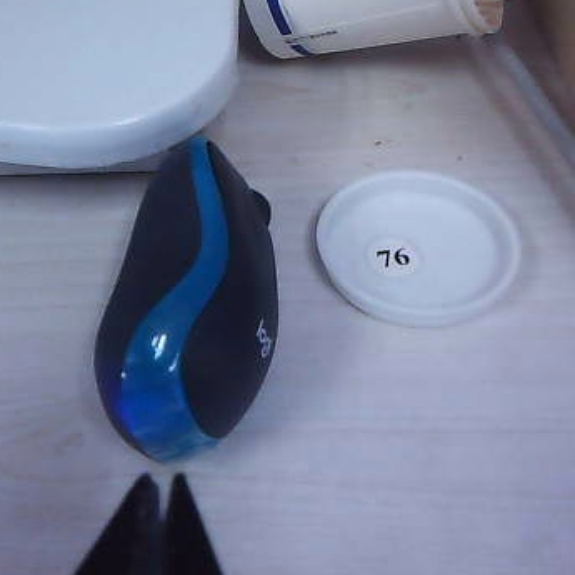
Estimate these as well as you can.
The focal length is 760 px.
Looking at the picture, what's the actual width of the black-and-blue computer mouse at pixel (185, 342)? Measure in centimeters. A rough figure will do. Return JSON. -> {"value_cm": 5}
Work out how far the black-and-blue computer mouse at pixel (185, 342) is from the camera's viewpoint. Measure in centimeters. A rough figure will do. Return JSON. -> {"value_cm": 19}
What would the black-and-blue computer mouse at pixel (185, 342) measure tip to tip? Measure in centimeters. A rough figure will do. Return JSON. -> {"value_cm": 8}
